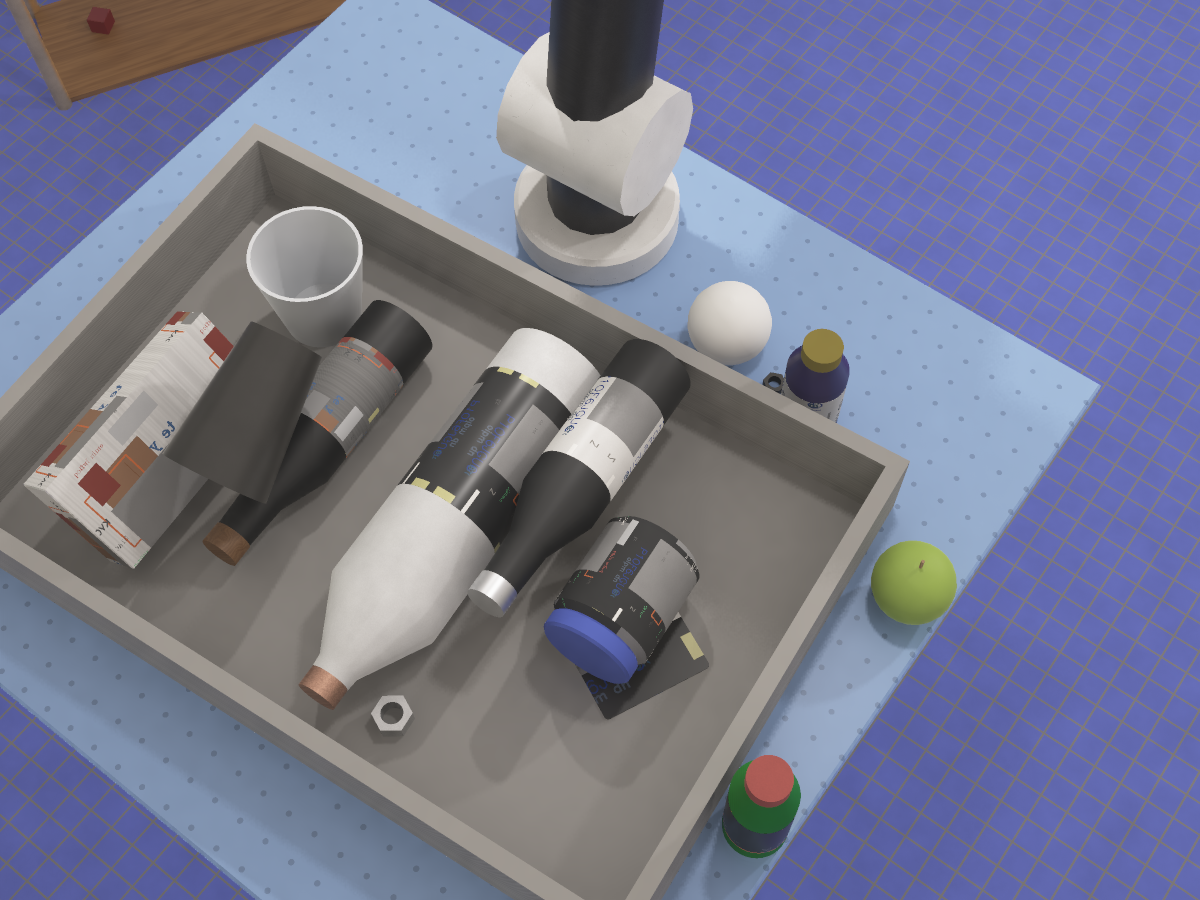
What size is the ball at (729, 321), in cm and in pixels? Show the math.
True span ≈ 6.4 cm
Edge pixels: (693, 303), (767, 340)
Span in pixels = sqrt((767 - 693)^2 + (340 - 303)^2) = 83 px
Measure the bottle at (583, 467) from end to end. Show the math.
True span ≈ 23.6 cm
Edge pixels: (480, 608), (669, 352)
Span in pixels = sqrt((669 - 480)^2 + (608 - 352)^2) = 318 px
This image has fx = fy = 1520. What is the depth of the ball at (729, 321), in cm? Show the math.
Distance from the camera = focal length * true span / span in pixels = 1520 * 6.4 / 83 = 117.2 cm
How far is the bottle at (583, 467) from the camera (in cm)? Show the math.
Distance from the camera = focal length * true span / span in pixels = 1520 * 23.6 / 318 = 112.8 cm
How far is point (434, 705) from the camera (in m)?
1.089
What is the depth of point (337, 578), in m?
1.058
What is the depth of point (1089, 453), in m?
1.888
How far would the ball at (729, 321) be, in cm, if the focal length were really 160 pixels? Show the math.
Distance from the camera = focal length * true span / span in pixels = 160 * 6.4 / 83 = 12.3 cm
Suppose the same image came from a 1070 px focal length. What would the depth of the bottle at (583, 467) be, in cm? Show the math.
Distance from the camera = focal length * true span / span in pixels = 1070 * 23.6 / 318 = 79.4 cm
